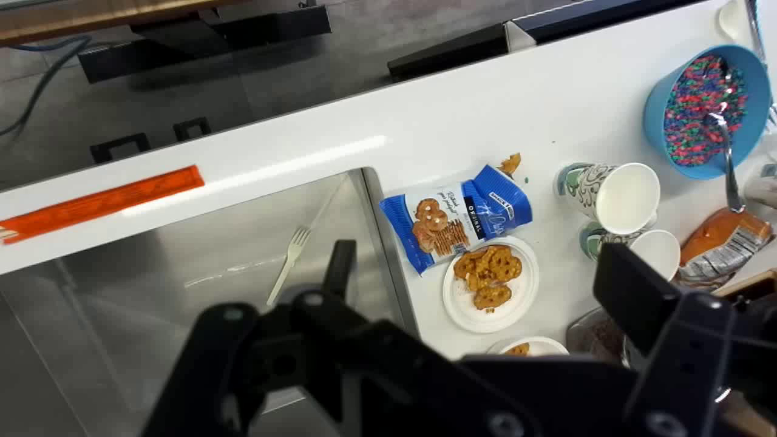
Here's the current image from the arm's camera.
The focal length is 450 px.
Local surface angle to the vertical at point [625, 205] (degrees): 87°
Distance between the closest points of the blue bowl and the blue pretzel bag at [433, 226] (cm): 21.9 cm
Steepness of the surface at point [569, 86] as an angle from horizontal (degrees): 0°
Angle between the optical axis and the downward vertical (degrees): 20°
